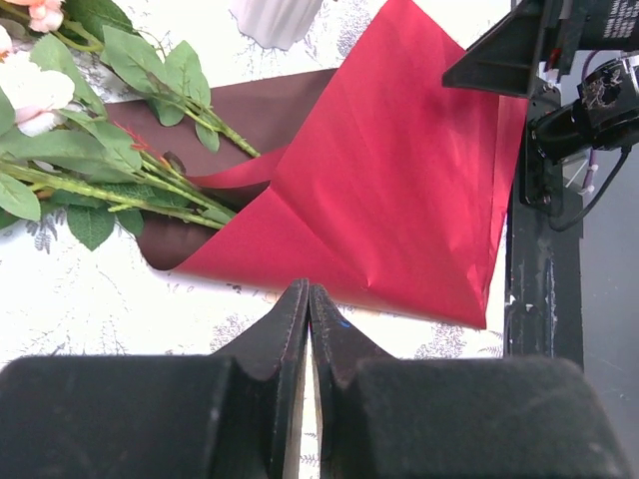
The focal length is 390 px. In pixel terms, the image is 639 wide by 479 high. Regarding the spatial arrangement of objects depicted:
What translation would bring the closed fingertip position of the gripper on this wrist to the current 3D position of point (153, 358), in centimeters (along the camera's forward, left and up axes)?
(-11.5, 1.2, 0.8)

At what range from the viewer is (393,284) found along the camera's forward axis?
32.4 centimetres

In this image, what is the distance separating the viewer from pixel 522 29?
30.0 cm

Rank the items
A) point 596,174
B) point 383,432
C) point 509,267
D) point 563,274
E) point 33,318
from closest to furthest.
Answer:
1. point 383,432
2. point 33,318
3. point 509,267
4. point 563,274
5. point 596,174

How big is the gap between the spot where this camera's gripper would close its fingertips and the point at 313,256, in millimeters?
141

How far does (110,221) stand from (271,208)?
0.12 meters

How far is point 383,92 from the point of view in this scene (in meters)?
0.36

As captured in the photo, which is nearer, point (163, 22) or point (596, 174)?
point (163, 22)

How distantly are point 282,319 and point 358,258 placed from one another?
21.4 cm

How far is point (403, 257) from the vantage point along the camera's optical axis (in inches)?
13.63

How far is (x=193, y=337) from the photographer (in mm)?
304

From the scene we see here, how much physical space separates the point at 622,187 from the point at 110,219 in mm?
690

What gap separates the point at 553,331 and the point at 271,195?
0.39 meters

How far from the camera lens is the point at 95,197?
254 millimetres

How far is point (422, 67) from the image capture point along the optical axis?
39.2cm

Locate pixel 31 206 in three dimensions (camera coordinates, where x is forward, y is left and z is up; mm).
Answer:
(229, 166, 22)

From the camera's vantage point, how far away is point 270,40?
37.4cm

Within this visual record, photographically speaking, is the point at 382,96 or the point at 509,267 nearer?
the point at 382,96

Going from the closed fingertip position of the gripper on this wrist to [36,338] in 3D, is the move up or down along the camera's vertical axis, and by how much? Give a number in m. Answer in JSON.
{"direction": "down", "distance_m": 0.047}

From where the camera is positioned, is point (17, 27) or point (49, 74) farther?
point (17, 27)

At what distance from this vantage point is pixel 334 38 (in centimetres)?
42.1

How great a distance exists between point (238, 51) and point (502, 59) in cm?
23.6

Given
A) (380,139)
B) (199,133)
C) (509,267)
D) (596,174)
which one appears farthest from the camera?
(596,174)

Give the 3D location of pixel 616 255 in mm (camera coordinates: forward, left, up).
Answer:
(543, -428, -18)

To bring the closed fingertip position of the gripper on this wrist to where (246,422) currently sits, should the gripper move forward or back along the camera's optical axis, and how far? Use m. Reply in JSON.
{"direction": "back", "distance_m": 0.112}

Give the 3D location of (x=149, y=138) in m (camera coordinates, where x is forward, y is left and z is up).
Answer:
(0.322, 0.134, 0.087)

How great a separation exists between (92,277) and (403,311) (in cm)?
26.3
